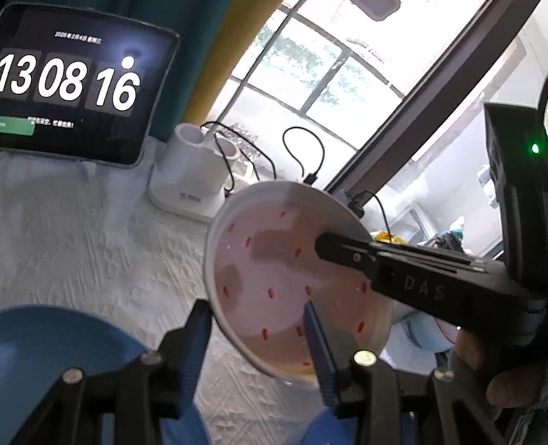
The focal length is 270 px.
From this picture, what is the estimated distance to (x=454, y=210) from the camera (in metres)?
2.244

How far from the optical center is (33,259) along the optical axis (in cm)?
16.6

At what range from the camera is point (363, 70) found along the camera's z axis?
5.517ft

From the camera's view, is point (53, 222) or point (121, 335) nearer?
point (121, 335)

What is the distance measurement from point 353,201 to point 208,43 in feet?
0.950

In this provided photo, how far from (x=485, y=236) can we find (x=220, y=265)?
7.769 feet

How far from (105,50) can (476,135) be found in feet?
8.636

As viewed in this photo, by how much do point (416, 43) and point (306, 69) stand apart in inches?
35.01

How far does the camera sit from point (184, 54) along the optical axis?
26.9 cm

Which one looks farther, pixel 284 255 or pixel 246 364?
pixel 246 364

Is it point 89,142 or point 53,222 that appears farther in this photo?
point 89,142

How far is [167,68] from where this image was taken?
0.268 metres

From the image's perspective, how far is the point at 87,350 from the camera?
0.454ft

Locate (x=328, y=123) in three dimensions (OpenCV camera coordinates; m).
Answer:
(0.437, -0.781, 2.020)

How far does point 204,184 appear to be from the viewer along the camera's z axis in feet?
1.090

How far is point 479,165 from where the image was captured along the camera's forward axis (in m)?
2.024

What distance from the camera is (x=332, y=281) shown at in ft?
0.615

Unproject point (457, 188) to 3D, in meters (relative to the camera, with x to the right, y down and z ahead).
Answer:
(1.816, -0.359, 2.237)

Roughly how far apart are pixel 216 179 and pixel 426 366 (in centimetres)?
47.4

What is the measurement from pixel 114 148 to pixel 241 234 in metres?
0.213

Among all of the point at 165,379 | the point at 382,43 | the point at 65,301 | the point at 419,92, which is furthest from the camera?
the point at 382,43

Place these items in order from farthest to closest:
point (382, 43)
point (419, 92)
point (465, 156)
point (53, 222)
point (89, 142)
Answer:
point (465, 156) → point (382, 43) → point (419, 92) → point (89, 142) → point (53, 222)

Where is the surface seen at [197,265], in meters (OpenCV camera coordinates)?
(-0.081, 0.045, 0.279)
